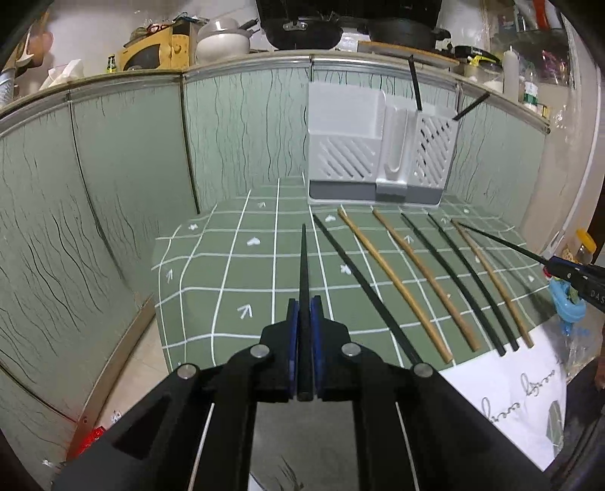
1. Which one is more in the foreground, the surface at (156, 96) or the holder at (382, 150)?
The holder at (382, 150) is nearer the lens.
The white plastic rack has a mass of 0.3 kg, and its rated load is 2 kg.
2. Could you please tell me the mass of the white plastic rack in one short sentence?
The white plastic rack has a mass of 0.3 kg.
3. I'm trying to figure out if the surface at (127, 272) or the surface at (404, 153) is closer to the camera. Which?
The surface at (404, 153), I think.
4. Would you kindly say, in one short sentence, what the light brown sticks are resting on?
The light brown sticks are resting on a green cloth with white grid lines.
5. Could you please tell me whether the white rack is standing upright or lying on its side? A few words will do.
Standing upright
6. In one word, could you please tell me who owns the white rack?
Unknown
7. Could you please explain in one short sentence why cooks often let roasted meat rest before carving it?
Resting helps the meat hold on to its juices when it is carved.
